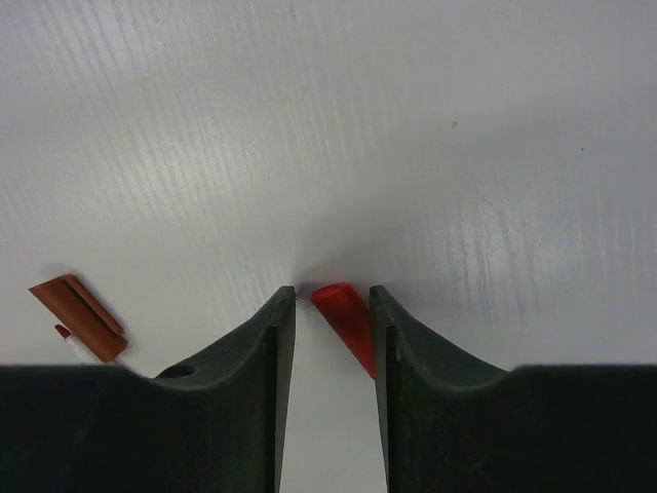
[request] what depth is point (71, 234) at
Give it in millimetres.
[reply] 156mm
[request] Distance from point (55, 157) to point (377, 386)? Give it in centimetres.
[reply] 14.0cm
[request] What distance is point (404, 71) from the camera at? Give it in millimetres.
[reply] 123mm
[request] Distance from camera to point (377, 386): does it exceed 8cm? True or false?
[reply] True
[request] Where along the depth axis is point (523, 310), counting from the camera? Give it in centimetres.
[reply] 14.5cm
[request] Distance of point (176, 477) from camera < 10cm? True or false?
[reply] True
